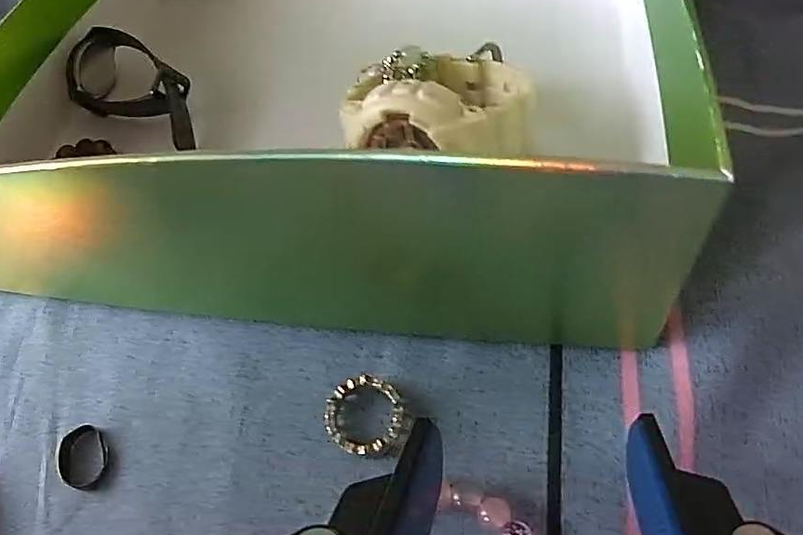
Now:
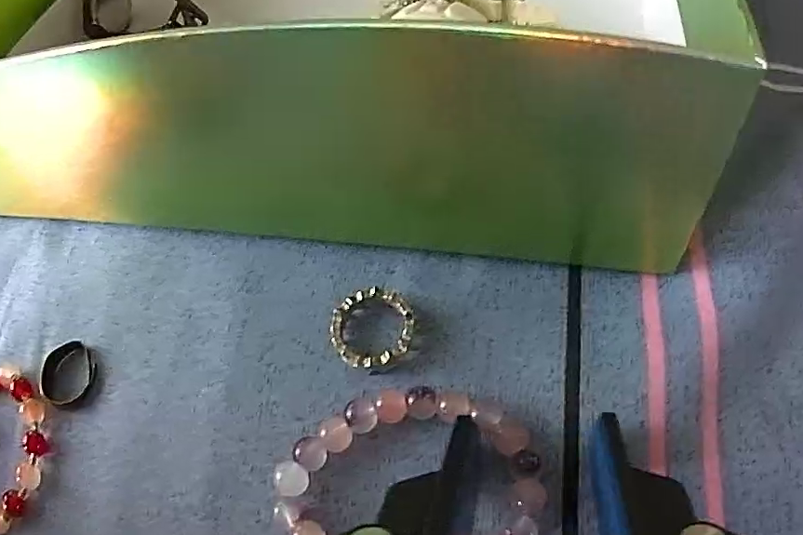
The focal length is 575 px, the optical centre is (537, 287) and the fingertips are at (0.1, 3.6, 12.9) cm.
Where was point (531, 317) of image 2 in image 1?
[515, 399]
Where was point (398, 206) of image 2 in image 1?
[382, 296]
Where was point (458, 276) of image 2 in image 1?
[443, 359]
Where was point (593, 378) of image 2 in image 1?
[573, 458]
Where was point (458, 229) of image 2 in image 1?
[441, 316]
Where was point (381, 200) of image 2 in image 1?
[365, 291]
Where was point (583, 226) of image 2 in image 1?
[562, 311]
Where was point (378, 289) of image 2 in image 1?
[368, 377]
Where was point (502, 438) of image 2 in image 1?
[490, 518]
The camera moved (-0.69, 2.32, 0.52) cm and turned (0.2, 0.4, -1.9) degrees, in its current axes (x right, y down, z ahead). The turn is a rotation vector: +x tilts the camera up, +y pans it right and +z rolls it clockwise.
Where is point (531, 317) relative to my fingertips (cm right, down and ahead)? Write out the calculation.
In image 1: (515, 399)
Lens distortion: small
With the camera's turn undone = (515, 399) rotated by (-0.2, -0.4, 1.9) degrees = (507, 400)
Shift in y = 400 - 317 = 83 px
Pixels from centre = 400 - 287 = 113 px
Depth = (focal length × move down - pixels from centre × move ahead) / shift = (575 × 2.32 - 113 × 0.52) / 83 = (1334 - 58.76) / 83 = 1275.24 / 83 = 15.4 cm
Right of the camera = (x - centre x) × depth / focal length = (531 - 537) × 15.4 / 575 = -0.2 cm
Down from the camera = (y - centre y) × depth / focal length = (317 - 287) × 15.4 / 575 = 0.8 cm
From the fingertips = (right, down, depth) - fingertips = (-0.2, 0.8, 15.4) - (0.1, 3.6, 12.9) = (-0.3, -2.8, 2.5) cm
Is that point where the fingertips would close? no
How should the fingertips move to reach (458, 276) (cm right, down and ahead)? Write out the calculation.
In image 1: (443, 359)
Lens distortion: small
With the camera's turn undone = (443, 359) rotated by (-0.2, -0.4, 1.9) degrees = (436, 358)
Shift in y = 358 - 276 = 82 px
Pixels from centre = 358 - 287 = 71 px
Depth = (focal length × move down - pixels from centre × move ahead) / shift = (575 × 2.32 - 71 × 0.52) / 82 = (1334 - 36.92) / 82 = 1297.08 / 82 = 15.8 cm
Right of the camera = (x - centre x) × depth / focal length = (458 - 537) × 15.8 / 575 = -2.2 cm
Down from the camera = (y - centre y) × depth / focal length = (276 - 287) × 15.8 / 575 = -0.3 cm
From the fingertips = (right, down, depth) - fingertips = (-2.2, -0.3, 15.8) - (0.1, 3.6, 12.9) = (-2.3, -3.9, 2.9) cm
Is that point where the fingertips would close? no
